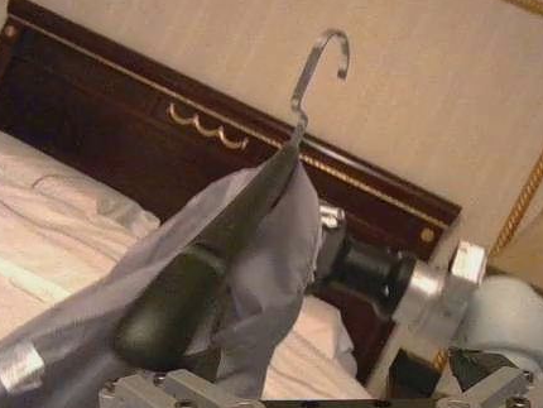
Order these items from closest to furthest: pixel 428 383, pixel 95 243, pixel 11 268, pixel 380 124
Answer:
pixel 11 268, pixel 95 243, pixel 428 383, pixel 380 124

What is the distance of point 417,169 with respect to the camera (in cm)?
181.6

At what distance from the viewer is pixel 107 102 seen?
6.743ft

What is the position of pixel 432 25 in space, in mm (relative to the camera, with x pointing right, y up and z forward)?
(601, 663, 1867)

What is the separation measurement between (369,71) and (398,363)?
107.0cm

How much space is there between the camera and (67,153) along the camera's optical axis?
207.7 centimetres

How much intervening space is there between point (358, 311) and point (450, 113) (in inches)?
31.60

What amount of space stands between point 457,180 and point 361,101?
0.46m

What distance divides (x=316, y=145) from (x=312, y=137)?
0.07 metres

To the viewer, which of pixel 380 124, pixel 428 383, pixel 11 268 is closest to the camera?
pixel 11 268

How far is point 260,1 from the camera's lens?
6.626ft

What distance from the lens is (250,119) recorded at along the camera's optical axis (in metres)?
1.91

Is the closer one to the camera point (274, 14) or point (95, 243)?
point (95, 243)

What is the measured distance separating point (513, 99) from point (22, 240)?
163.4cm

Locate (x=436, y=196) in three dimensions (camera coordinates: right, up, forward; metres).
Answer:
(0.586, 0.027, 1.742)

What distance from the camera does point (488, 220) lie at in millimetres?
1739

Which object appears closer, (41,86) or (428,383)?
(428,383)

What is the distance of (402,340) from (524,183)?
0.71m

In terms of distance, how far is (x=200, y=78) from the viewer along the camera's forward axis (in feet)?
6.68

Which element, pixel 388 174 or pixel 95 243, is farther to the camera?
pixel 388 174

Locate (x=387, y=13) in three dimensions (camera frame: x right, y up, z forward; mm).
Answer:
(438, 719, 1909)

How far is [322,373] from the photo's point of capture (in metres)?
0.95

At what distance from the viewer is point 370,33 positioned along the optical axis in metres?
1.91
